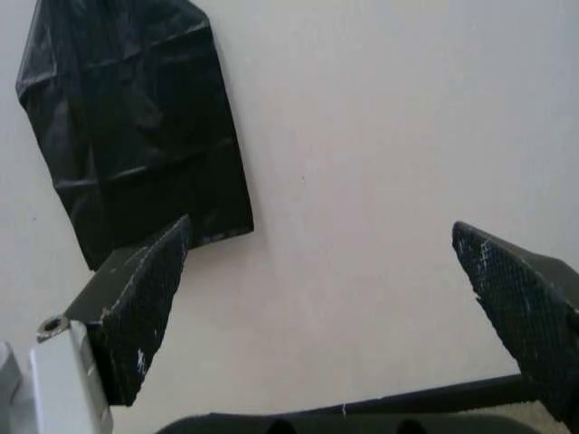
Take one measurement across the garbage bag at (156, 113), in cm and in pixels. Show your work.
Physical size: about 29.9 cm
Edges: (38, 142), (226, 97)
Size in pixels = sqrt((226 - 38)^2 + (142 - 97)^2) = 193 px
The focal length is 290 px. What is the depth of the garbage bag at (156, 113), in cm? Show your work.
Distance from the camera = focal length * physical size / size in pixels = 290 * 29.9 / 193 = 44.9 cm
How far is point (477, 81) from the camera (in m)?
0.430
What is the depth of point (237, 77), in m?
0.445
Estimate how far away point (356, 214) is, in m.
0.505
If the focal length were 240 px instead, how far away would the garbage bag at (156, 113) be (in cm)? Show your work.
Distance from the camera = focal length * physical size / size in pixels = 240 * 29.9 / 193 = 37.2 cm
